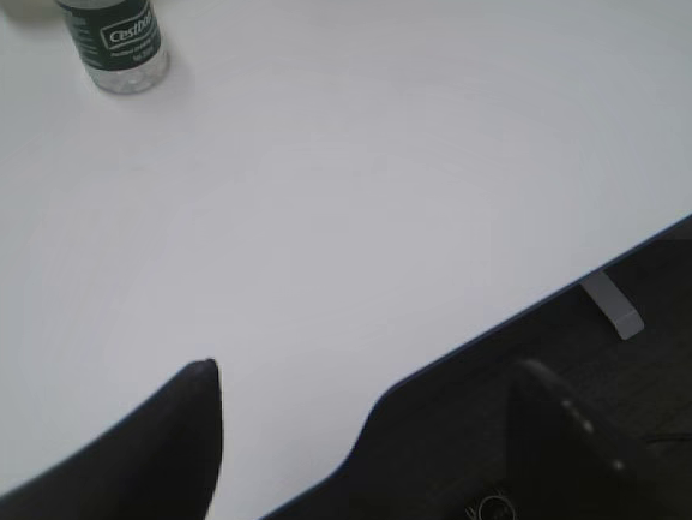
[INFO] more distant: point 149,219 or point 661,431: point 661,431
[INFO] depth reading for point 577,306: 112.6 centimetres
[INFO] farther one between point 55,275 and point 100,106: point 100,106
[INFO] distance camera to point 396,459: 98.1 centimetres
